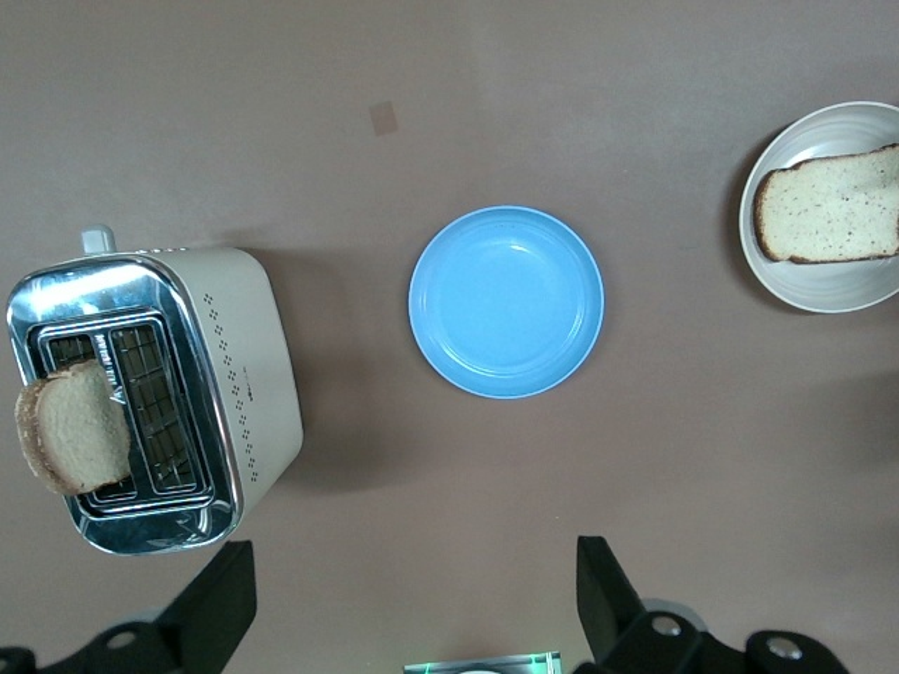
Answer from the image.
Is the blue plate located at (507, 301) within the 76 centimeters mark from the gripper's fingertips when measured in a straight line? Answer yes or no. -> yes
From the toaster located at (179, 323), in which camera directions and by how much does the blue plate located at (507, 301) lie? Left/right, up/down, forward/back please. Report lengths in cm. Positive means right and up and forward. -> +26.7, +2.9, +15.8
